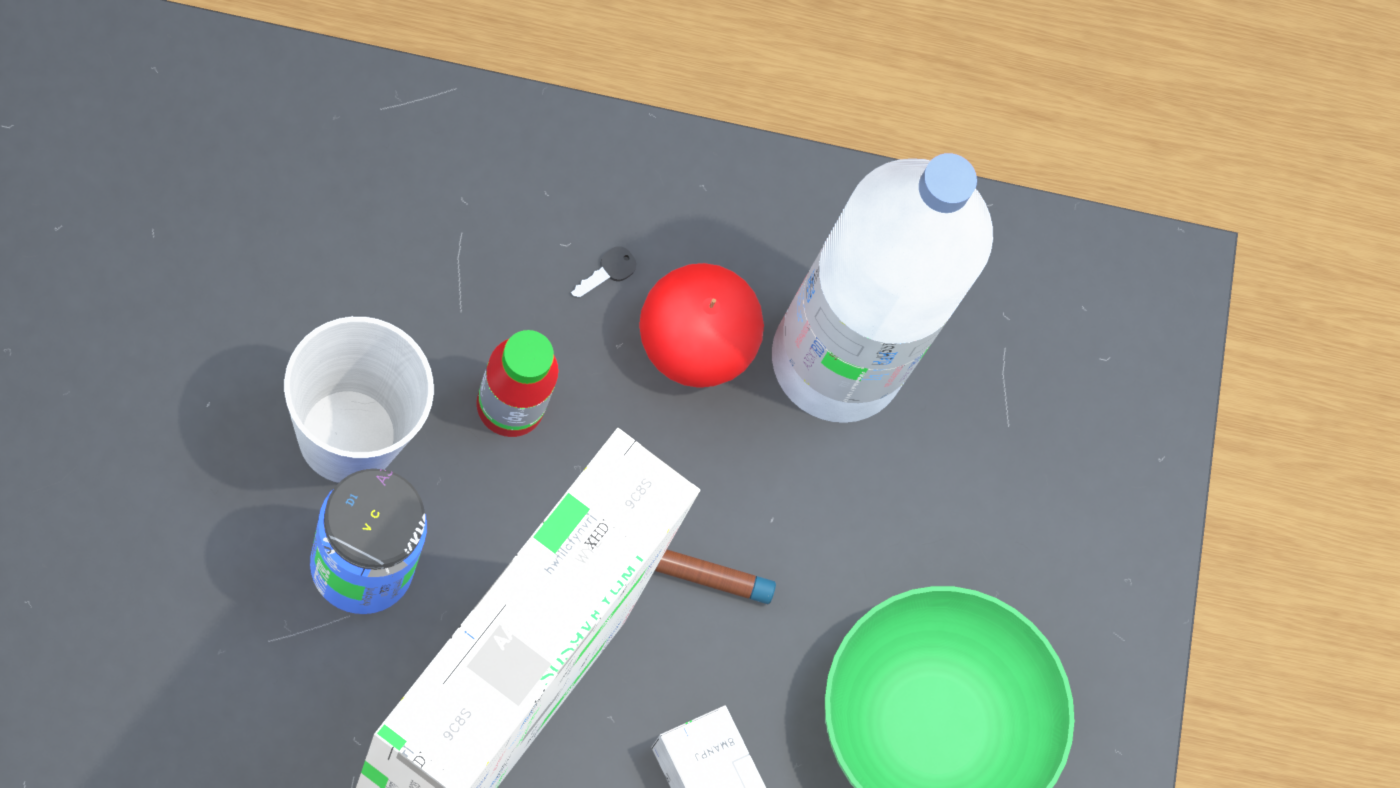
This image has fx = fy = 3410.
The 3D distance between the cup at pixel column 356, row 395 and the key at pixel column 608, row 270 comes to 0.2 metres.
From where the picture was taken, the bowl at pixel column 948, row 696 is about 2.1 metres away.
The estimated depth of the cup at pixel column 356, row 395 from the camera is 2.1 metres.
